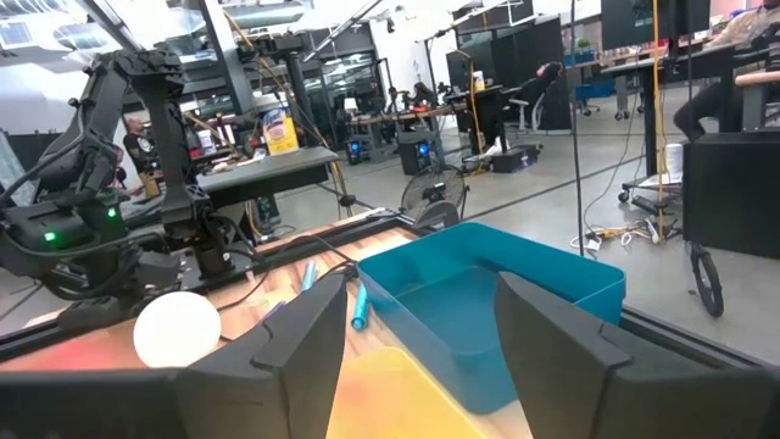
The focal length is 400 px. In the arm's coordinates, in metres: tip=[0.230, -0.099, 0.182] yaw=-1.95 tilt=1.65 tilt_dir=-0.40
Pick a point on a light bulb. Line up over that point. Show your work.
Light bulb: at (177, 329)
Spot straight below the gripper: below the picture
Error right in the picture ≈ -0.178 m
Error up in the picture ≈ 0.151 m
Picture right, in the arm's axes = (cos(yaw), sin(yaw)) = (cos(-1.95), sin(-1.95)) = (-0.370, -0.929)
Picture up, in the arm's axes = (-sin(yaw), cos(yaw)) = (0.929, -0.370)
Move = error right × picture right + error up × picture up = -0.178 × (-0.370, -0.929) + 0.151 × (0.929, -0.370) = (0.206, 0.109) m
New position = tip + move = (0.230, -0.099) + (0.206, 0.109) = (0.436, 0.010) m
Length of the move = √(0.206² + 0.109²) = 0.233 m
Lined up before the move (within 0.02 m)? 0.233 ≥ 0.02, so no
